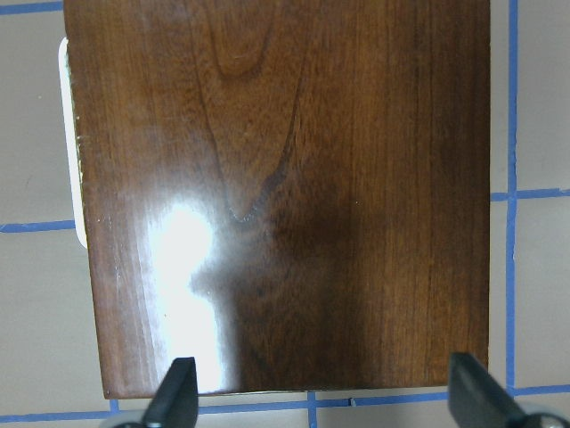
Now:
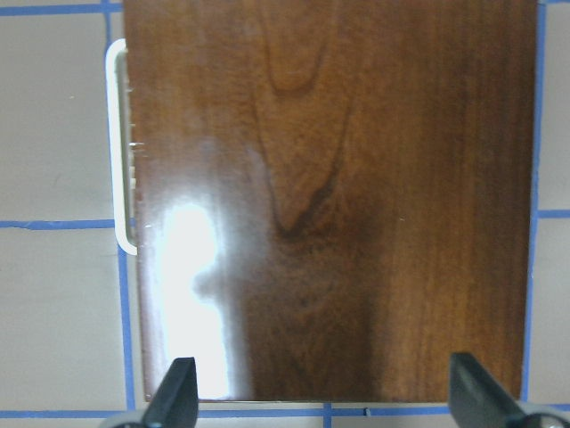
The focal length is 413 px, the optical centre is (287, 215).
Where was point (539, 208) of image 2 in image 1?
[517, 188]
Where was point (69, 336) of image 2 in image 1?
[49, 337]
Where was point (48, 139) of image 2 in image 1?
[18, 140]
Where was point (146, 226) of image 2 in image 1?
[96, 221]
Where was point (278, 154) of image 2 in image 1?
[227, 141]
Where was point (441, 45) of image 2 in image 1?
[388, 21]
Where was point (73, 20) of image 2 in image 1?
[36, 18]
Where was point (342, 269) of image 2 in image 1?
[299, 256]
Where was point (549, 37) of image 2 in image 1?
[520, 15]
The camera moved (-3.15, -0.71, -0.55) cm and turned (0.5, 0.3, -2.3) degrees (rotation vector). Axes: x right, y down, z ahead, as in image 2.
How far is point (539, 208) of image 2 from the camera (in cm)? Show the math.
Match in image 1: (517, 188)
Lens distortion: small
With the camera's turn undone = (517, 188) rotated by (-0.5, -0.3, 2.3) degrees = (515, 201)
Parallax in x = 515 - 539 = -24 px
Pixels from centre = 515 - 287 = 228 px
Depth = (focal length * move right - pixels from centre * move ahead) / parallax = (413 * (-3.15) - 228 * (-0.55)) / (-24) = (-1300.95 - (-125.4)) / (-24) = -1175.55 / (-24) = 49.0 cm
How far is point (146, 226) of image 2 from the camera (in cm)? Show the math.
Match in image 1: (96, 221)
Lens distortion: small
With the camera's turn undone = (96, 221) rotated by (-0.5, -0.3, 2.3) degrees = (93, 217)
Parallax in x = 93 - 146 = -53 px
Pixels from centre = 93 - 287 = -194 px
Depth = (focal length * move right - pixels from centre * move ahead) / parallax = (413 * (-3.15) - (-194) * (-0.55)) / (-53) = (-1300.95 - 106.7) / (-53) = -1407.65 / (-53) = 26.6 cm
